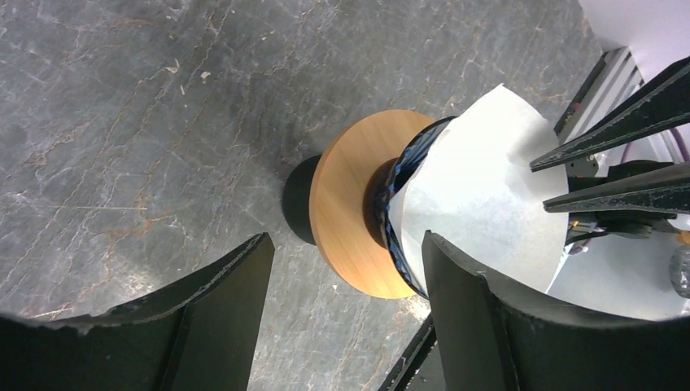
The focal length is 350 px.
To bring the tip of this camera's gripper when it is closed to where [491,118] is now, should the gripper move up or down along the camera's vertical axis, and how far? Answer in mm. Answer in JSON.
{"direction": "up", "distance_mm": 52}

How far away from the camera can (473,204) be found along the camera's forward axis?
15.3 cm

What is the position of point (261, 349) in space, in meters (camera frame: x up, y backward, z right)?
(-0.145, -0.332, -0.084)

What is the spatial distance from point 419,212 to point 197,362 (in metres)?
0.094

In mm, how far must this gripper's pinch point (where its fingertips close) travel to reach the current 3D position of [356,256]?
65

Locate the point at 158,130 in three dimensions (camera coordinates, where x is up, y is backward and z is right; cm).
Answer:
(5.4, -28.7, -15.8)

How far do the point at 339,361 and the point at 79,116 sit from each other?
1.058ft

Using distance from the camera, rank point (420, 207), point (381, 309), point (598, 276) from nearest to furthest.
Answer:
point (420, 207) → point (381, 309) → point (598, 276)

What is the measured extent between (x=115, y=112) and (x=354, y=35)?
23.2 cm

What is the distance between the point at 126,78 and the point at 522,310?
0.317 meters

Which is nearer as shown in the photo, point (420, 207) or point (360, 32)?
point (420, 207)

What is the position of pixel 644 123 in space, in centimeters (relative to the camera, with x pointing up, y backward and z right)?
(2.7, -13.0, 11.0)

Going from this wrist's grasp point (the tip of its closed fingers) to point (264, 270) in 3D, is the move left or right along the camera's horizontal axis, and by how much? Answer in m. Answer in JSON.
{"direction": "left", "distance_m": 0.031}

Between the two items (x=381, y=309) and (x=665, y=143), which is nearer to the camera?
(x=381, y=309)

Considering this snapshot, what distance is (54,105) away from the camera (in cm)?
25.6

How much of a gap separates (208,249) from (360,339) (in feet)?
0.618

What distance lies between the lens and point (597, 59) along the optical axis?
1.836ft

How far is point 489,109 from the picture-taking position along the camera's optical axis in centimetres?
14.8

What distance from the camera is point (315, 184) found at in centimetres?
20.1

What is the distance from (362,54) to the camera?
14.53 inches

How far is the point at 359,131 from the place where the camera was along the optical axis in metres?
0.208

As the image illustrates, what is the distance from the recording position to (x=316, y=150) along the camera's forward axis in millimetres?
350

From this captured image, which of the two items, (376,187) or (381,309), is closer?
(376,187)

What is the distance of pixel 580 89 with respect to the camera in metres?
0.545

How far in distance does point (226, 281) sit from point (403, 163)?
0.096 meters

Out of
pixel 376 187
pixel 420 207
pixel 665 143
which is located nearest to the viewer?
pixel 420 207

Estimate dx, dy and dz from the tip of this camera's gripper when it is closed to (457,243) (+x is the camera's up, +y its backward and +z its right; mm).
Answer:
(-2, -3, 48)
